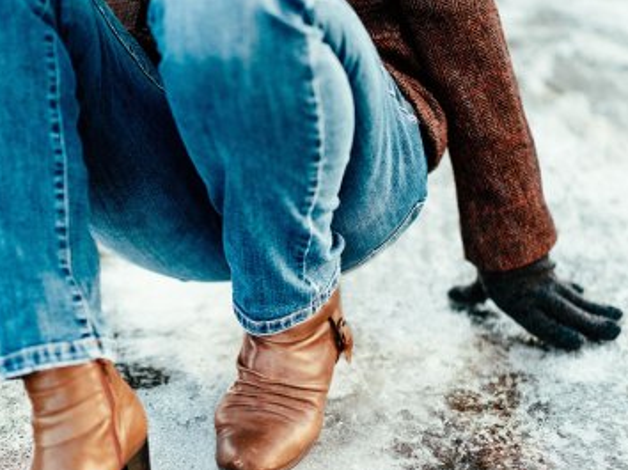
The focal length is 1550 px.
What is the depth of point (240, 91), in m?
1.29
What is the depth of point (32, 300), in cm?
132.2
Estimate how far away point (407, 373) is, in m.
1.69
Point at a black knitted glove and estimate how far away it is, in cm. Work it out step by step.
Pixel: (543, 304)
Opposite edges: (456, 286), (620, 329)
Size in pixels = √((620 − 456)² + (329 − 286)²) = 170 px
True size ≈ 18.1 cm
Distance from the camera = focal length × true size ÷ size in pixels = 1550 × 18.1 ÷ 170 = 165.0 cm
